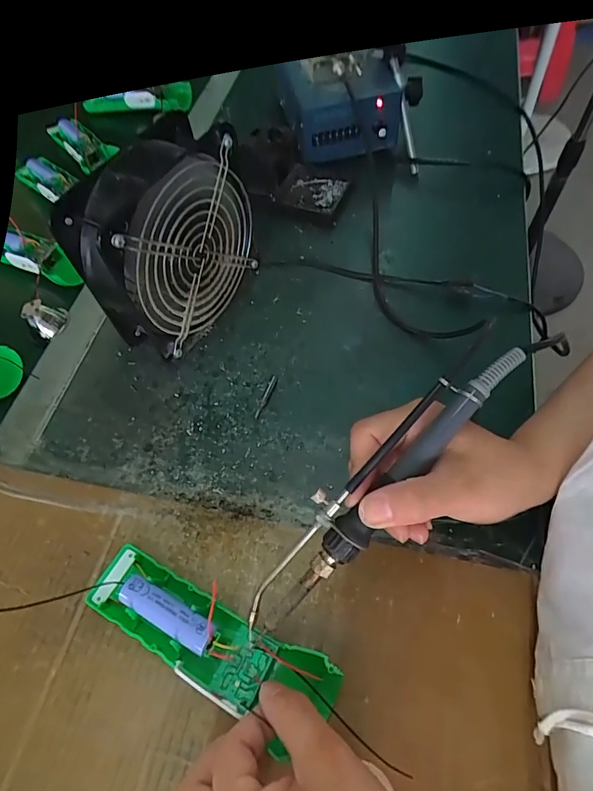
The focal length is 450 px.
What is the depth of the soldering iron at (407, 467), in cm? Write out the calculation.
Edges: (264, 626), (564, 335)
Real size across the view ≈ 22.3 cm
Size in pixels = √((564 - 264)² + (626 - 335)²) = 418 px
Depth = focal length × real size / size in pixels = 450 × 22.3 / 418 = 24.0 cm
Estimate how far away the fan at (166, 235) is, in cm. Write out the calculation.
Edges: (67, 259), (233, 128)
Real size across the view ≈ 16.4 cm
Size in pixels = √((233 - 67)² + (259 - 128)²) = 211 px
Depth = focal length × real size / size in pixels = 450 × 16.4 / 211 = 35.0 cm
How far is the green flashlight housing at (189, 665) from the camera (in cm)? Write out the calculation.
Edges: (96, 581), (330, 714)
Real size across the view ≈ 15.6 cm
Size in pixels = √((330 - 96)² + (714 - 581)²) = 269 px
Depth = focal length × real size / size in pixels = 450 × 15.6 / 269 = 26.1 cm
